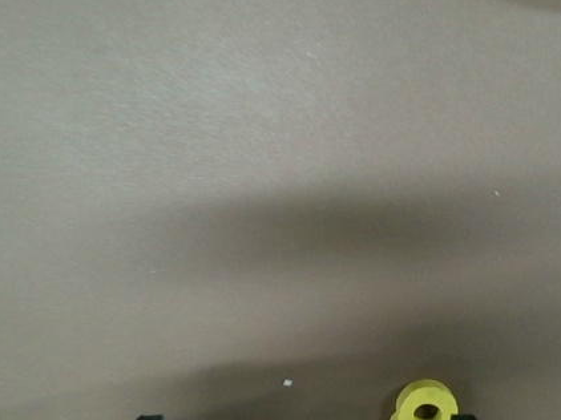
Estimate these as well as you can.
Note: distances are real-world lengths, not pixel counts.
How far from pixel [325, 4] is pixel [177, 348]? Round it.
14 centimeters
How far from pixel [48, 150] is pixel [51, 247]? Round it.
4 centimeters
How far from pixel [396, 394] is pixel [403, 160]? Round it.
10 centimeters
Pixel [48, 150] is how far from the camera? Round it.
20 centimeters
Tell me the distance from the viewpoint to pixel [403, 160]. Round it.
20 centimeters
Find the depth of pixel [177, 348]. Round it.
21 centimeters
